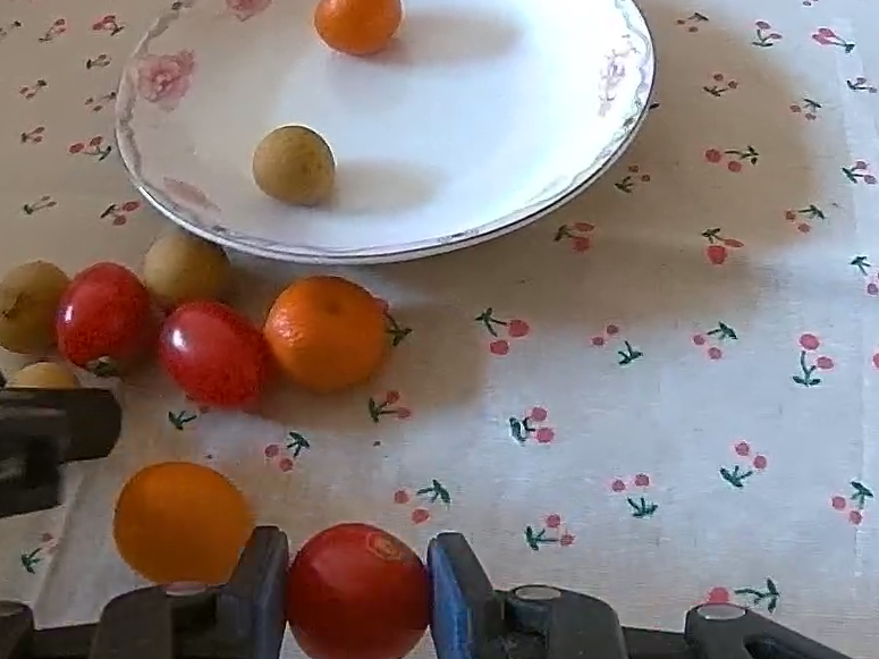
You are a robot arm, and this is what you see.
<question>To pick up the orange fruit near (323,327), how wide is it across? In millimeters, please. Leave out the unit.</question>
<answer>34</answer>
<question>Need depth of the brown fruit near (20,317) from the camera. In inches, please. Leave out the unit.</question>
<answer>10</answer>
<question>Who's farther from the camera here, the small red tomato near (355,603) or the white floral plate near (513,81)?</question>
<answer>white floral plate</answer>
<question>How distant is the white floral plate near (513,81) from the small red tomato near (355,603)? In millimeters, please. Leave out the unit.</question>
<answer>220</answer>
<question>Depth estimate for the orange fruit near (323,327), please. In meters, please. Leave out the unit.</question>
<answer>0.23</answer>
